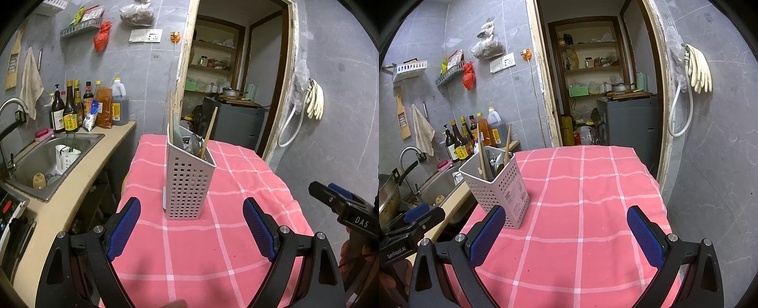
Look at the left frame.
**Question:** how far away is the pink checked tabletop at pixel (201, 256) from the upright perforated utensil caddy at pixel (189, 180)
A rough figure will do.
**Answer:** 13 cm.

**Question:** Please give distance of the point at (206, 96) from the point at (191, 256). A rough figure will do.
**Answer:** 202 cm.

**Question:** What's the distance from my viewpoint to the upright perforated utensil caddy at pixel (189, 180)? A rough figure will do.
**Answer:** 22 cm.

**Question:** Camera distance of the pink checked tabletop at pixel (201, 256)? A rough figure will do.
**Answer:** 21 cm.

**Question:** is the point at (121, 146) behind the point at (131, 57) depth-wise
**Answer:** Yes.

**Question:** For the point at (225, 93) and the point at (180, 167), which is farther from the camera?
**Answer:** The point at (225, 93).

**Question:** Depth order question: does the point at (191, 256) come after the point at (98, 113) going away from the camera?
**Answer:** No.

**Question:** At what distance from the camera does the point at (206, 96) appear? A rough figure will do.
**Answer:** 191 cm.

